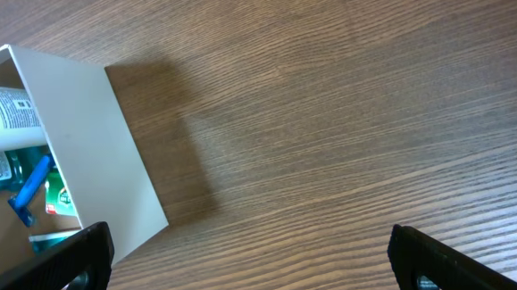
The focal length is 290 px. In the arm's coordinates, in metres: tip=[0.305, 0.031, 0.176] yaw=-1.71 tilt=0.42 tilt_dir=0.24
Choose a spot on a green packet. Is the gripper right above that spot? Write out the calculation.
Green packet: at (57, 198)
Where the gripper would land: (291, 160)
Error right in the image: about -0.239 m
Error up in the image: about -0.044 m
Image right, in the arm's axes = (cos(yaw), sin(yaw)) = (cos(-1.71), sin(-1.71)) = (-0.139, -0.990)
Image up, in the arm's axes = (-sin(yaw), cos(yaw)) = (0.990, -0.139)
Move = error right * image right + error up * image up = -0.239 * (-0.139, -0.990) + (-0.044) * (0.990, -0.139) = (-0.010, 0.243) m
Goal = tip + move = (0.305, 0.031) + (-0.010, 0.243) = (0.295, 0.274) m
Length of the move = sqrt((-0.010)^2 + 0.243^2) = 0.243 m
Lined up (within 0.02 m)? 0.243 >= 0.02, so no
